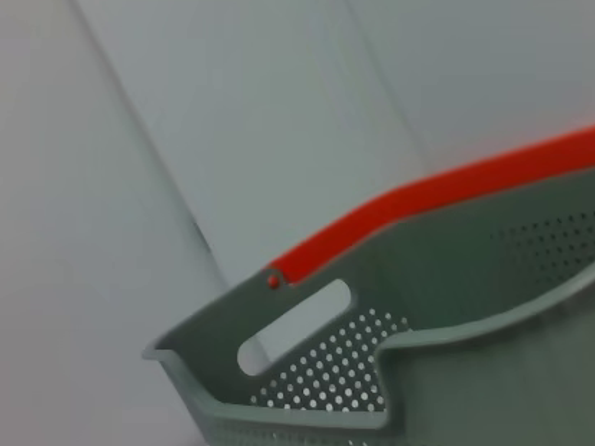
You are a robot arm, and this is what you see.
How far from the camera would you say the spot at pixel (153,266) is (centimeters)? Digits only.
99.3
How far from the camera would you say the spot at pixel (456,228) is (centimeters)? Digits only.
65.3
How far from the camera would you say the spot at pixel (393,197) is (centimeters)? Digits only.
68.7
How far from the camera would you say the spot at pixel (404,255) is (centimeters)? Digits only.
68.8
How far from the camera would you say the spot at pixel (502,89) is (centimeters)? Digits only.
59.5
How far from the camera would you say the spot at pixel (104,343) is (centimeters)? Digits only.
96.2
